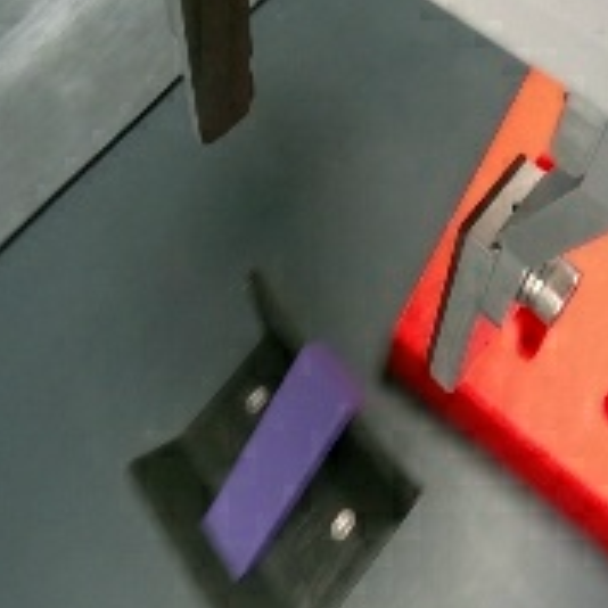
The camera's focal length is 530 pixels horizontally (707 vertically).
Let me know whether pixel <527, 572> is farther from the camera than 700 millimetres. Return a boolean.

False

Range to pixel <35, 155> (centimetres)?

Approx. 37.6 centimetres.

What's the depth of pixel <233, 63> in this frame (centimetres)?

Approx. 15.2 centimetres.

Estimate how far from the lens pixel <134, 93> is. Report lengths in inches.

Approx. 15.6 inches.

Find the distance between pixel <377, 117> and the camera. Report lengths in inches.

Approx. 15.5 inches.

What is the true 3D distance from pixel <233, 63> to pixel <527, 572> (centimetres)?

Approx. 26.4 centimetres.

